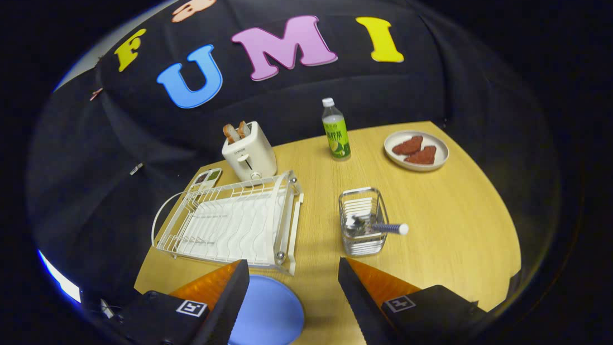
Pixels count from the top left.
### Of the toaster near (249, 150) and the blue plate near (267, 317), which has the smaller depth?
the blue plate

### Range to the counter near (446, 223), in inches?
10.6 in

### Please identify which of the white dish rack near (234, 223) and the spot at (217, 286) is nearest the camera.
the spot at (217, 286)

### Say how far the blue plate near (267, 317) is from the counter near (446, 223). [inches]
15.3 in

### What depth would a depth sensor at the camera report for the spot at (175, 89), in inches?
22.9 in

